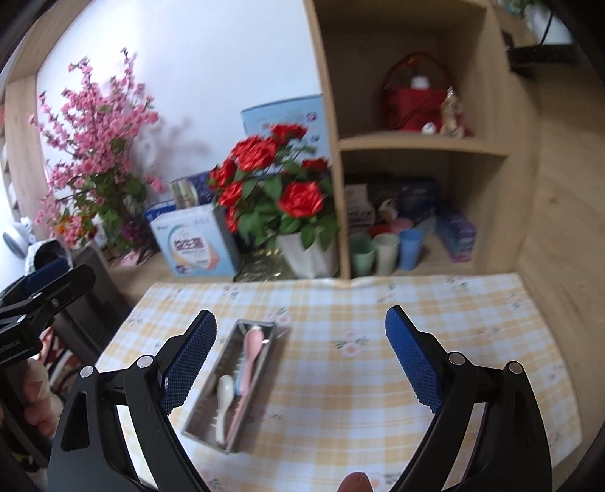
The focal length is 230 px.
What is the depth value of the surface at [418, 194]? In cm, please. Just the number.
70
what is distance of the surface at [134, 123] to the camera
In cm, please. Just the number.
61
More than 200 cm between the camera and the surface at [197, 260]? Return a boolean.
False
